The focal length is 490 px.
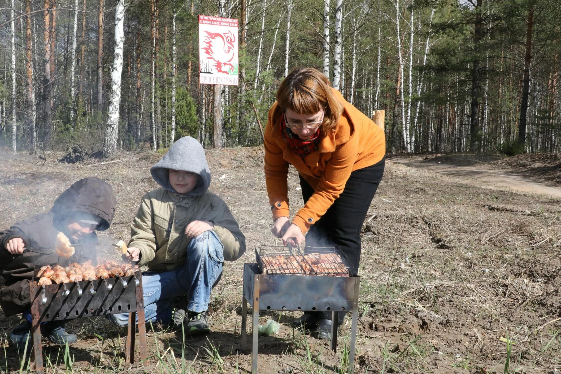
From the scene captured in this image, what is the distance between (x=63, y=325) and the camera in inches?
122

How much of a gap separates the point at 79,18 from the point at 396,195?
73.7ft

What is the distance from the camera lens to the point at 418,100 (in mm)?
24104

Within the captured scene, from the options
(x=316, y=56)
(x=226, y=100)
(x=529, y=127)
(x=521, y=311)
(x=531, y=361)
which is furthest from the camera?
(x=529, y=127)

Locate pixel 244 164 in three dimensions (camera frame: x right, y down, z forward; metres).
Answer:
(-0.82, -0.52, 11.29)

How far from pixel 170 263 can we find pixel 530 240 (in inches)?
169

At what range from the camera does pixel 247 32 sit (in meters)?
22.8

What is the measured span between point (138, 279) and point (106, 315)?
0.31m

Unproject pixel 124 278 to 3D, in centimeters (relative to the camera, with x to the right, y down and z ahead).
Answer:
(-84, 50, 261)

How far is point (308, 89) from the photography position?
102 inches

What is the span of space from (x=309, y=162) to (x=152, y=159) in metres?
9.10

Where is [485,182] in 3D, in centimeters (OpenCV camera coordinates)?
(520, -11, 1270)

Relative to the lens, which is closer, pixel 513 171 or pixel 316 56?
pixel 513 171

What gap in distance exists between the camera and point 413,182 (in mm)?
11527

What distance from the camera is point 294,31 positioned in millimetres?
27140

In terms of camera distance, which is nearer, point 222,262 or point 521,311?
point 222,262

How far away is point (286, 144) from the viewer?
301 centimetres

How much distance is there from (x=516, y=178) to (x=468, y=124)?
14995 mm

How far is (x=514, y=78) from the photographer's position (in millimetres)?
32265

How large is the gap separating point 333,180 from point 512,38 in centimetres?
2080

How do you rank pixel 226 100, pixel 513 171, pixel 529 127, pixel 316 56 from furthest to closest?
pixel 529 127
pixel 316 56
pixel 226 100
pixel 513 171

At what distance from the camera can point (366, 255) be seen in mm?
5525

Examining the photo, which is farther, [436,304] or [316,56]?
[316,56]
